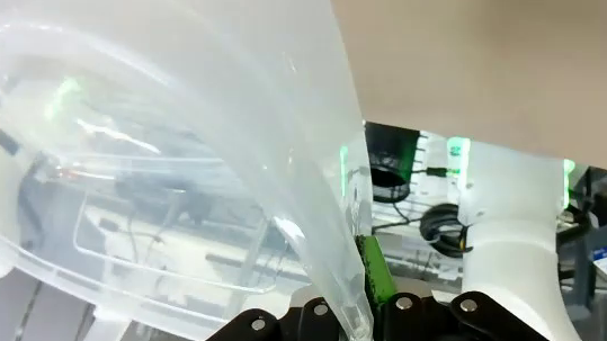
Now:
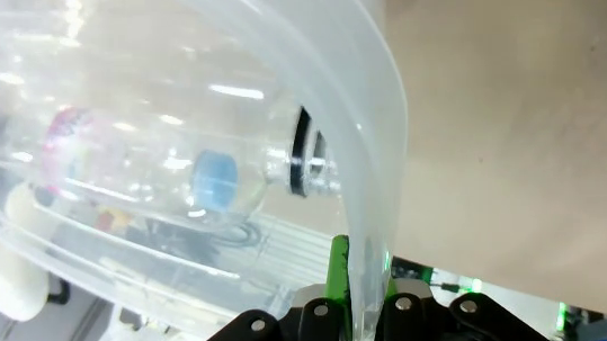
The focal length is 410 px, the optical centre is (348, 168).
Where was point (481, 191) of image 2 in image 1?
[431, 2]
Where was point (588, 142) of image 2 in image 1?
out of view
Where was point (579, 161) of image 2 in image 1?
out of view
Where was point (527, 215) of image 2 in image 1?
[495, 29]
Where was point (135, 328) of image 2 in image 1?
[128, 276]
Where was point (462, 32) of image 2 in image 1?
out of view
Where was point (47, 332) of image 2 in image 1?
[63, 310]
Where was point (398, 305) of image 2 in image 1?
on the gripper
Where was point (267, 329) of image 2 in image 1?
on the gripper
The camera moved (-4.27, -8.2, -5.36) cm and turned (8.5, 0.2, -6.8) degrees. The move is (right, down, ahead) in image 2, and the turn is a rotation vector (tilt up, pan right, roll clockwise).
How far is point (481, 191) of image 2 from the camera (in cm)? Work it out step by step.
Same point in image 1: (431, 2)
Lens distortion: too large to triangulate
Depth ≈ 31.7 cm
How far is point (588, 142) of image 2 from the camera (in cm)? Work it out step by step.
Same point in image 1: out of view, so can't triangulate
Depth ≈ 25.2 cm
